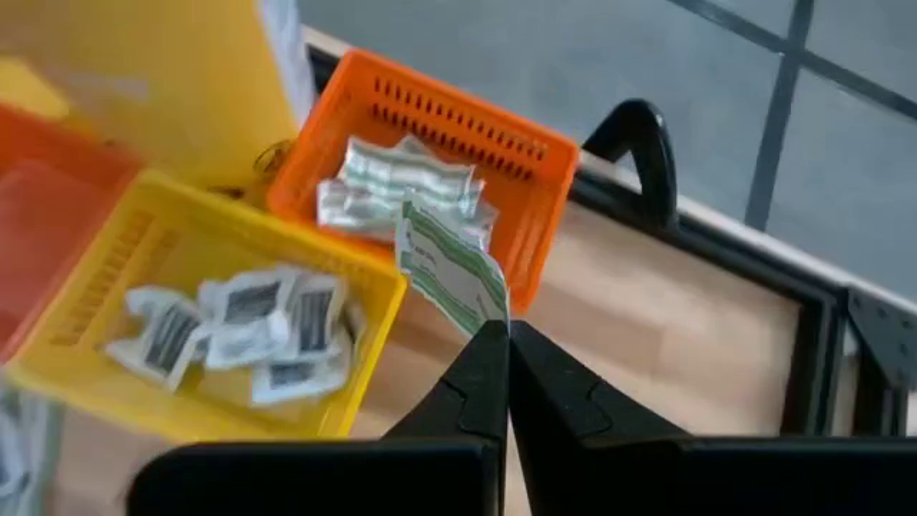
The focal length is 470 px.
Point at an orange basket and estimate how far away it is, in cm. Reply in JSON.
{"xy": [383, 102], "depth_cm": 30.1}
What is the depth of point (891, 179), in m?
1.548
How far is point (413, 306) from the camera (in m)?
0.300
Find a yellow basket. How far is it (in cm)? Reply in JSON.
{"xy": [179, 237], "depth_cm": 27.6}
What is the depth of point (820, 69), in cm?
161.7
